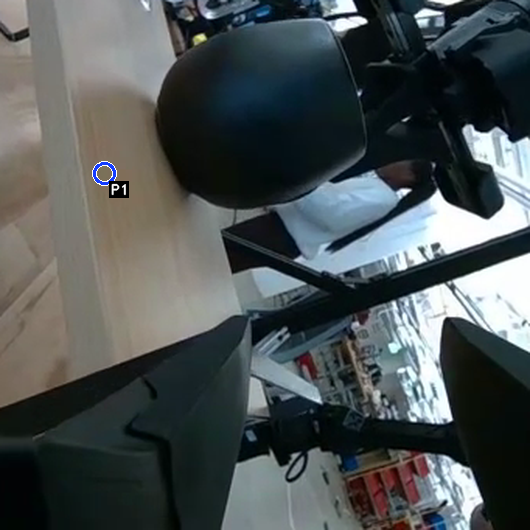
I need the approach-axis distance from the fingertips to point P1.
~8.5 cm

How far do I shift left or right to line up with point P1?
left: 8.5 cm

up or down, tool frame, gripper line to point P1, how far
up: 2.1 cm

